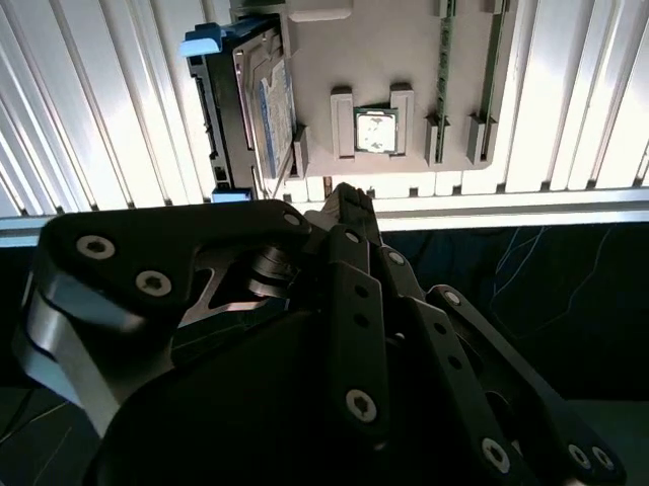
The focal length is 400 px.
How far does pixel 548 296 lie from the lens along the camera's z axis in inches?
57.80

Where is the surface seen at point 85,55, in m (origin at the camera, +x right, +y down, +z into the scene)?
(-0.195, -0.152, 0.325)

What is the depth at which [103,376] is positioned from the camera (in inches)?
2.77

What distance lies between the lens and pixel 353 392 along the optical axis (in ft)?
0.229

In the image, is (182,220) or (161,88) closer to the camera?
(182,220)

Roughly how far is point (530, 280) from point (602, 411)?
31.42 inches

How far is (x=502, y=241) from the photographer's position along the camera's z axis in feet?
4.430

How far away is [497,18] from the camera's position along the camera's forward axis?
28.5 centimetres

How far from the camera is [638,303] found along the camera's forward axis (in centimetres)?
146.9

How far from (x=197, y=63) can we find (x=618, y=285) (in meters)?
1.690

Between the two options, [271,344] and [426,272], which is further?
[426,272]

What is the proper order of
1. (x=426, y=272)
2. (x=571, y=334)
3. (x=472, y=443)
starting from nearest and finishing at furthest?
(x=472, y=443), (x=426, y=272), (x=571, y=334)

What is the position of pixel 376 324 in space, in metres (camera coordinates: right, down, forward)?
(0.012, 0.019, 0.089)

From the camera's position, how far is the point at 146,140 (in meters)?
0.363

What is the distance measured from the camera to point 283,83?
0.917 ft

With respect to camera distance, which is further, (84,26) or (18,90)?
(18,90)

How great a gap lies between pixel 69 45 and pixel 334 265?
34.4 centimetres

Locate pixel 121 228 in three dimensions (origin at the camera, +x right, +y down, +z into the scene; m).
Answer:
(-0.041, -0.003, 0.080)

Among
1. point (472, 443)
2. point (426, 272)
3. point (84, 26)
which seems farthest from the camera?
point (426, 272)

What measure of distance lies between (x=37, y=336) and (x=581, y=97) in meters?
0.387

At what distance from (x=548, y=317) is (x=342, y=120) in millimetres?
1513

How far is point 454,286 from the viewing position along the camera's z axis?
145.3 centimetres

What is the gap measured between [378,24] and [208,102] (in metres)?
0.174
